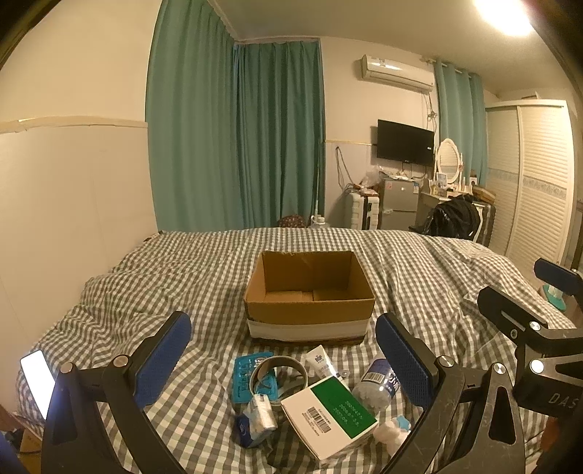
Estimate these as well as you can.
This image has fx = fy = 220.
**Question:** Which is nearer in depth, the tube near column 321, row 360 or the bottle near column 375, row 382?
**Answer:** bottle

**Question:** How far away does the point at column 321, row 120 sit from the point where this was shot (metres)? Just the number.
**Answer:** 2.095

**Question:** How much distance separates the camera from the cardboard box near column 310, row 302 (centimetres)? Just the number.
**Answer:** 34.3

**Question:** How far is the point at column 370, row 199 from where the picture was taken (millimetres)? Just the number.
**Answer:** 1908

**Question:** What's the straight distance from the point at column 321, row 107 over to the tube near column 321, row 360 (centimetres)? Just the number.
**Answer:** 243.7

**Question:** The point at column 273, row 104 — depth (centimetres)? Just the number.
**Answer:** 209.5

